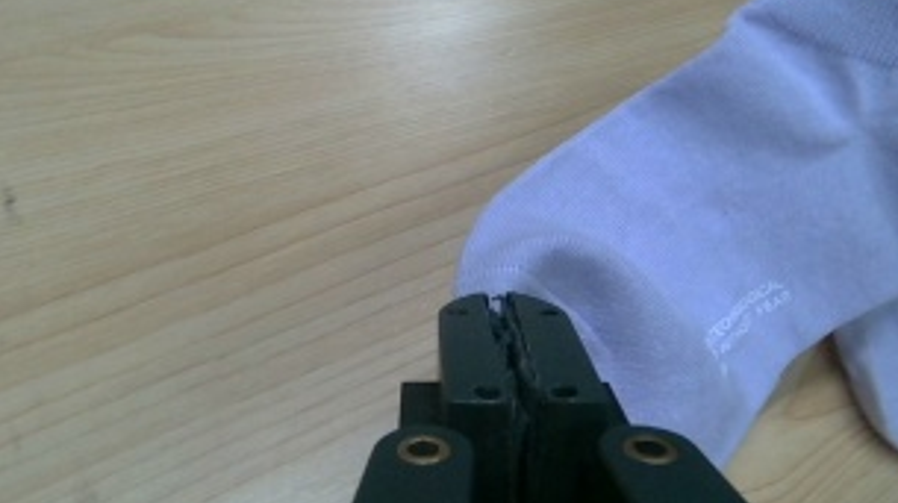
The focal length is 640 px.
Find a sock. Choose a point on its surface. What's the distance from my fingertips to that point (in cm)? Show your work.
Where the fingertips would meet: pixel (484, 354), depth ≈ 11.4 cm
Sock: pixel (761, 198), depth ≈ 16.1 cm
Ahead = object depth - fingertip depth = 16.1 - 11.4 = 4.7 cm
Right of the fingertips ≈ 7.4 cm
Down from the fingertips ≈ -3.6 cm
Straight-line distance = sqrt(ahead^2 + right^2 + down^2) = sqrt(4.7^2 + 7.4^2 + (-3.6)^2) = 9.5 cm
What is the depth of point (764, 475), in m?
0.183
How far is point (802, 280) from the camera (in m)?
0.164
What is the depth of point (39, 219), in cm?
19.5
